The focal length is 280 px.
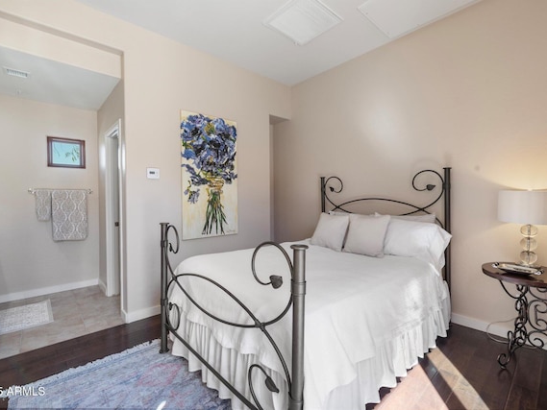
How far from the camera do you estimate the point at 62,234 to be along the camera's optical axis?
3.56 m

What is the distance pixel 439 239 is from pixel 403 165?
0.88m

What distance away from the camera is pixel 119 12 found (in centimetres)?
251

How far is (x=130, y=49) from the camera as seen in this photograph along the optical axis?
8.76ft

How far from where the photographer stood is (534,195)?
1702mm

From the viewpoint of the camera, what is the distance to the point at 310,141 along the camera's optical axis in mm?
3809

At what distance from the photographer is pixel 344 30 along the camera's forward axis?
2.69 m

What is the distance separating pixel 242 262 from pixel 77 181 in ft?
9.84

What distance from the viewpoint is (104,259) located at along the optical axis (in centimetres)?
364

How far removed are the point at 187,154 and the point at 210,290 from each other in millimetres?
1774

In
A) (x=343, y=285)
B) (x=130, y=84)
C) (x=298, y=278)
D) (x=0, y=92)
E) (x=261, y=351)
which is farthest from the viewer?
(x=0, y=92)

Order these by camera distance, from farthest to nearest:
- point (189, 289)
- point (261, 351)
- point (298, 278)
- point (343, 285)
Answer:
point (189, 289) > point (343, 285) > point (261, 351) > point (298, 278)

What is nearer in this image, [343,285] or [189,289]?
[343,285]

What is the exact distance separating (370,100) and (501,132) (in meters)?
1.33

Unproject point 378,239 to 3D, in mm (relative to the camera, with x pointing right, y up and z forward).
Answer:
(919, -302, 2375)

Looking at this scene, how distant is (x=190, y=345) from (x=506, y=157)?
275cm

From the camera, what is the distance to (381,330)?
61.0 inches

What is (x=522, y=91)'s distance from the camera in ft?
6.49

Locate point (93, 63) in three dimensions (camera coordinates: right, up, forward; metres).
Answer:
(-1.67, 1.32, 2.64)

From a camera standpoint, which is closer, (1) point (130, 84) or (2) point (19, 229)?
(1) point (130, 84)

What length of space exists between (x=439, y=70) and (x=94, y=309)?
13.8ft

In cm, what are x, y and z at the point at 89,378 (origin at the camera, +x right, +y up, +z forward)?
(-118, -112, 182)

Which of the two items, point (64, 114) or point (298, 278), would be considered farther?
point (64, 114)
